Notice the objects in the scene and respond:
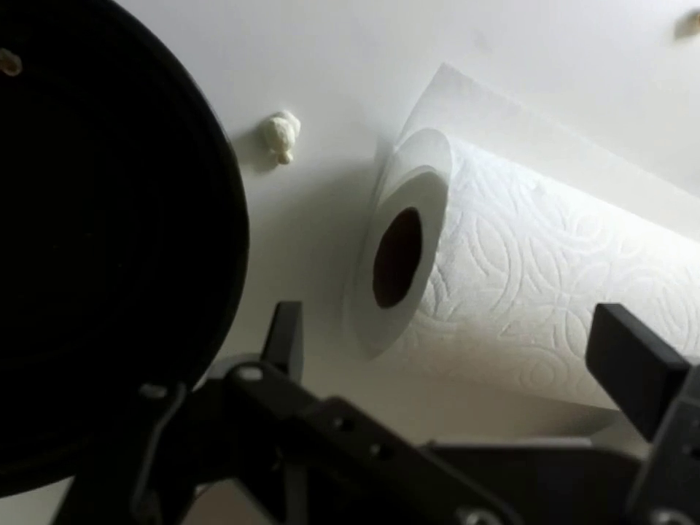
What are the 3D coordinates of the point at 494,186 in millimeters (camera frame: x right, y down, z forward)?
(60, -32, 224)

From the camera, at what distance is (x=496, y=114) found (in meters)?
0.277

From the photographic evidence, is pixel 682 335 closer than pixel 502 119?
Yes

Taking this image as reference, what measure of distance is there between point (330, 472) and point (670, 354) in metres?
0.091

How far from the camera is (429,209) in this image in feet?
0.736

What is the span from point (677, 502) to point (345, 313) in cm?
21.6

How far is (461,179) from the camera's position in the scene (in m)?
0.217

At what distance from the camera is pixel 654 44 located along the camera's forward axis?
0.325 metres

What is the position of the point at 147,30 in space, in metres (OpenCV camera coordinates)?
(-0.066, -0.075, 0.173)

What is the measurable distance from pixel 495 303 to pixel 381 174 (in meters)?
0.094

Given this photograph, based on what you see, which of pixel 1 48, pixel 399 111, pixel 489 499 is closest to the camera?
pixel 489 499

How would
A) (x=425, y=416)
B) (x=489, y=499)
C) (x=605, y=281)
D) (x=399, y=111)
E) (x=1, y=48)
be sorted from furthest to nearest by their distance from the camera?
(x=425, y=416) → (x=399, y=111) → (x=605, y=281) → (x=1, y=48) → (x=489, y=499)

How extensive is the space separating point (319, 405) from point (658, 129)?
0.336 m

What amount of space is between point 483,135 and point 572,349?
0.116 meters

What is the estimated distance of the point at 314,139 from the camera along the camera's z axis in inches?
10.07

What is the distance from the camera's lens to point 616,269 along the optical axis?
241 millimetres

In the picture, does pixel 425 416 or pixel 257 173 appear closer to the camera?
pixel 257 173

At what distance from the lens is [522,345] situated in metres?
0.228

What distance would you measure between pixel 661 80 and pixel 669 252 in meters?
0.136

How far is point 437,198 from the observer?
220 millimetres

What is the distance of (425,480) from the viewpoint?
76 mm

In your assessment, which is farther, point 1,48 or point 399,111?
point 399,111

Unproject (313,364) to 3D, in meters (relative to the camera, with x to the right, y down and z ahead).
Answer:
(-0.019, 0.054, 0.283)
